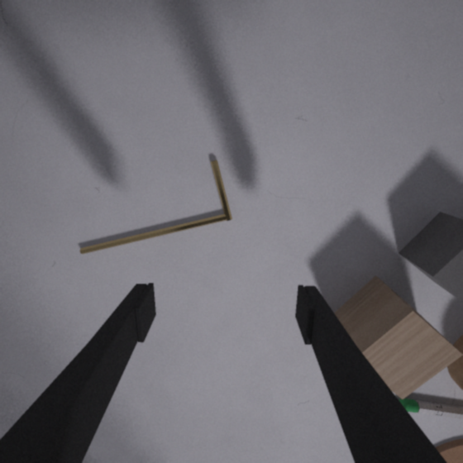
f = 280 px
Operator: What side-to-side motion aligns the claw with the cube at (395, 337)?
Robot: 3.0 inches right
Operator: How far must I push the gripper forward so the fingertips line up with the cube at (439, 252)?
Robot: 0.8 inches
Operator: Tell me the sideways distance I'd have to cover to line up with the hex key.
Robot: 1.0 inches left
Operator: What is the two-direction offset between the gripper axis and the cube at (439, 252)?
Robot: 3.9 inches right / 0.5 inches up
Operator: Left of the end effector or right of it, where's the spot at (94, 126)?
Robot: left
Operator: Estimate the straight-line distance from the gripper tips to the spot at (55, 135).
Robot: 4.6 inches
Operator: How far off is the spot at (411, 155) from the fingertips in each gripper direction?
Robot: 3.6 inches right / 2.2 inches up / 1.7 inches forward
Operator: What depth would a depth sensor at the camera report for the cube at (395, 337)?
Robot: 5.1 inches
